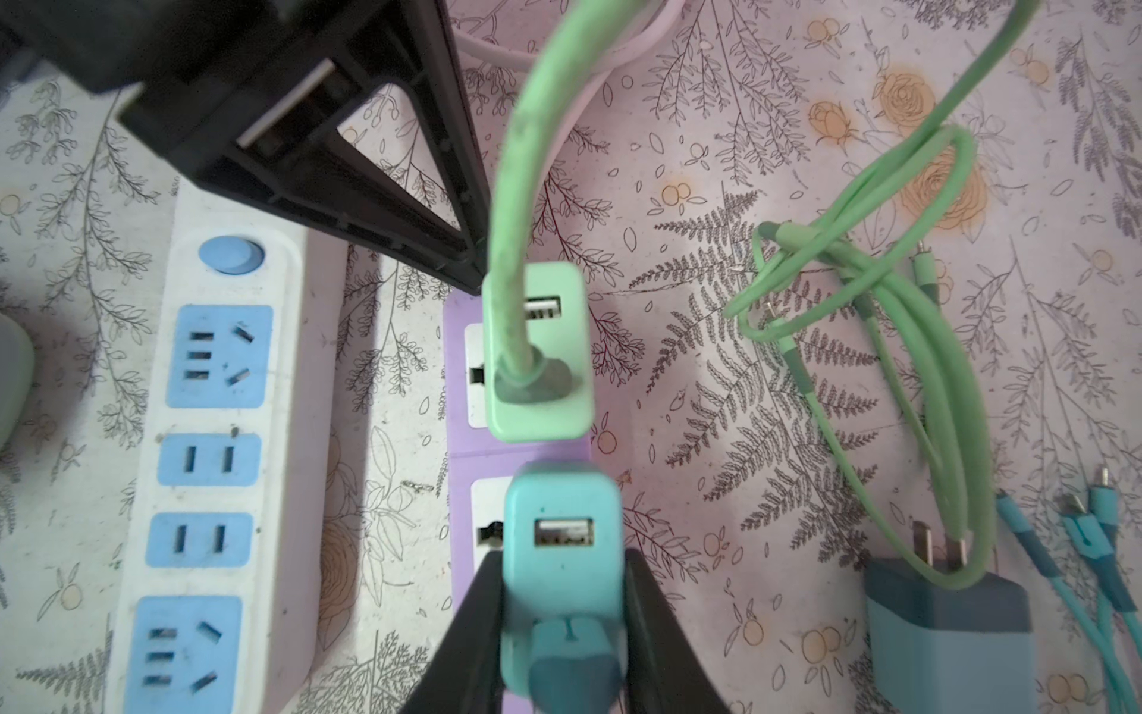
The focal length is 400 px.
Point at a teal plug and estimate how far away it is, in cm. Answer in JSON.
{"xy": [559, 525], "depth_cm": 8.3}
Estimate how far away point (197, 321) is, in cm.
14.1
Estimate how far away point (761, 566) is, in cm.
16.0
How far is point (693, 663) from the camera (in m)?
0.064
